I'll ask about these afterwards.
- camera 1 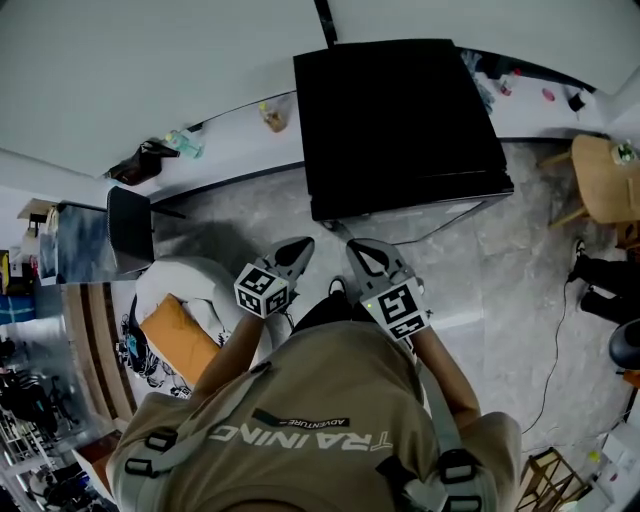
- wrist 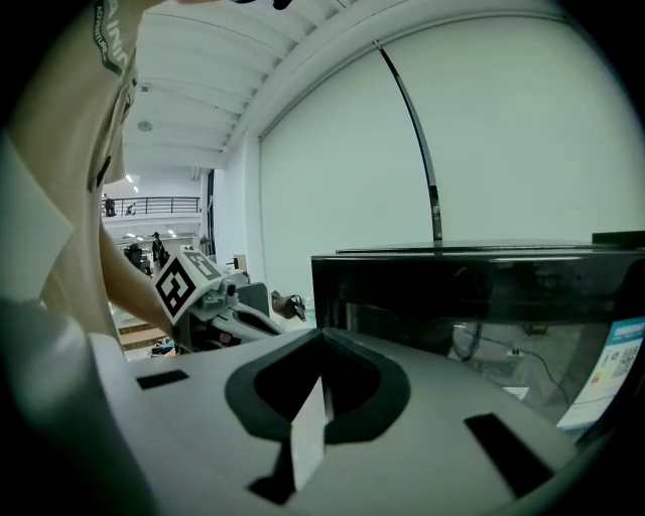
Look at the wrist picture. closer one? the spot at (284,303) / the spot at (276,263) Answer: spot at (284,303)
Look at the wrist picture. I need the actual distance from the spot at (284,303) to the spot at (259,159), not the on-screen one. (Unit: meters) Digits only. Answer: 1.77
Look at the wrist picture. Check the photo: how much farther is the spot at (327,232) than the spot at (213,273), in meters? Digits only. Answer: 0.90
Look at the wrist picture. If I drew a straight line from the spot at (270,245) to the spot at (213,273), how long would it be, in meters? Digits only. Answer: 1.53
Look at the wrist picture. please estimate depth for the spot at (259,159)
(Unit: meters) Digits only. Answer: 1.69
